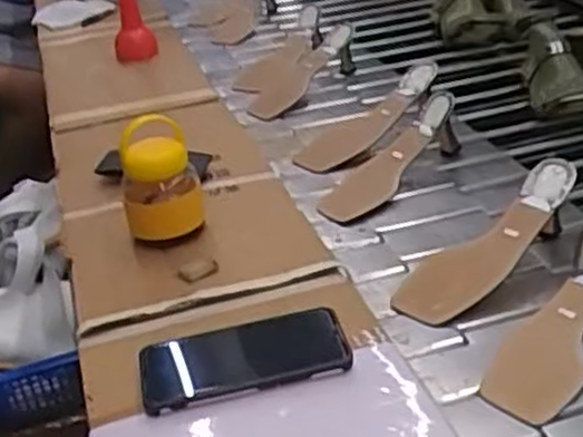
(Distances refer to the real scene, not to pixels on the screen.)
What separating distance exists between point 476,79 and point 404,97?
23.1 centimetres

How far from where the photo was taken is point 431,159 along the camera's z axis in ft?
3.50

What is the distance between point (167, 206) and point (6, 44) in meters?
1.39

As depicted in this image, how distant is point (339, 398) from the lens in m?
0.62

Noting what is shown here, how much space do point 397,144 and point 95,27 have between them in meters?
0.76

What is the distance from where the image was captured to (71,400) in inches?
38.27

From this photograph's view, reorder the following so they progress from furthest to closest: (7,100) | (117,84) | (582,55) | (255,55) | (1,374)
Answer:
1. (7,100)
2. (255,55)
3. (117,84)
4. (582,55)
5. (1,374)

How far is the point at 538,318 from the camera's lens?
745 mm

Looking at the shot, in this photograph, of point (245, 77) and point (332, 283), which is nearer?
point (332, 283)

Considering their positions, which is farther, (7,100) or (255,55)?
(7,100)

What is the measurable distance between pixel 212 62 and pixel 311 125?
0.39m

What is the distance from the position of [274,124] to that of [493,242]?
0.48 metres

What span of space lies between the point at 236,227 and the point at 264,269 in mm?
95

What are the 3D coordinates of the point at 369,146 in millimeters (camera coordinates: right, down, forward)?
(100, -92, 1056)

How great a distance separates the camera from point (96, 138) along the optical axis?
1090 millimetres

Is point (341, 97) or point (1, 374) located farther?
point (341, 97)

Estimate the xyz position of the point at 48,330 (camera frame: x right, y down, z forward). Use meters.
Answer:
(-0.293, 0.135, 0.992)

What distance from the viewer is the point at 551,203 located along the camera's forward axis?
815 mm

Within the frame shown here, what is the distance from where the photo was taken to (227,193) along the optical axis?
924mm

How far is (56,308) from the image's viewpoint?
3.296 feet

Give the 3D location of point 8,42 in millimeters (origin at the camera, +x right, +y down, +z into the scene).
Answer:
(-701, -435, 2030)

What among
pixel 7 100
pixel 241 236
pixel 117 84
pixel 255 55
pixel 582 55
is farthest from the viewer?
pixel 7 100

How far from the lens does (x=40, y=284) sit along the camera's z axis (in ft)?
3.32
